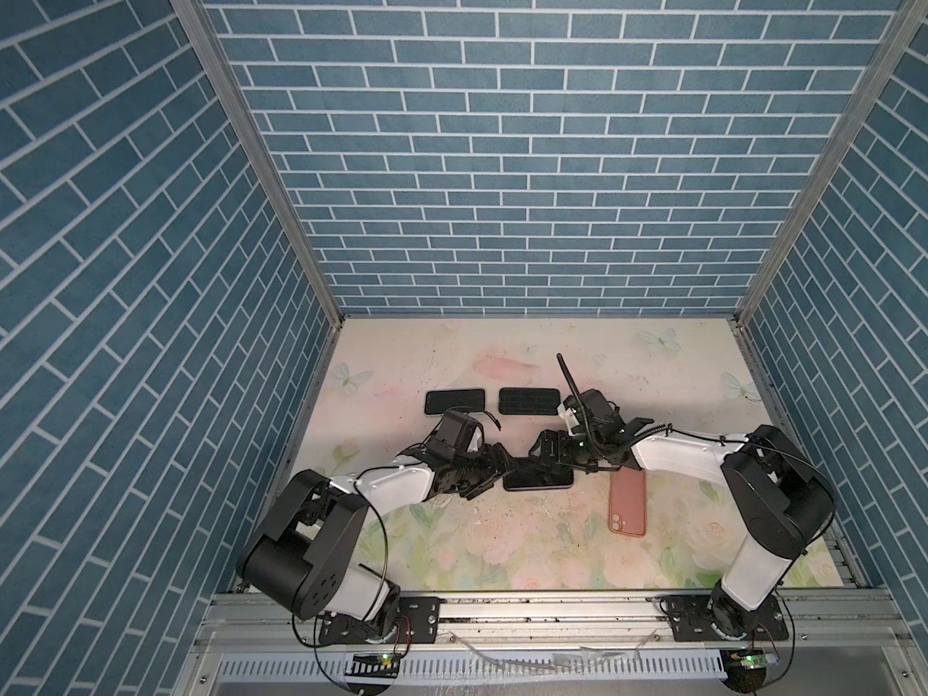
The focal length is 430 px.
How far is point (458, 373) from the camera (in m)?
1.11
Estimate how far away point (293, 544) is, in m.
0.46
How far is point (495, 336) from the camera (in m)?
1.19
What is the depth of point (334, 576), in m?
0.46
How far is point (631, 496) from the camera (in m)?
0.90
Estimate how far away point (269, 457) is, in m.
0.95
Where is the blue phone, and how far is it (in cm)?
(437, 401), 104.1 cm
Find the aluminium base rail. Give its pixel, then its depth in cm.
(240, 644), 73.5 cm
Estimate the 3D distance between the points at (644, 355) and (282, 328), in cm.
90.7
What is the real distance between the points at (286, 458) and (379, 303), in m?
0.48
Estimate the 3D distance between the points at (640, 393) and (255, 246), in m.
0.94
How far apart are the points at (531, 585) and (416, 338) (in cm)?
69.6
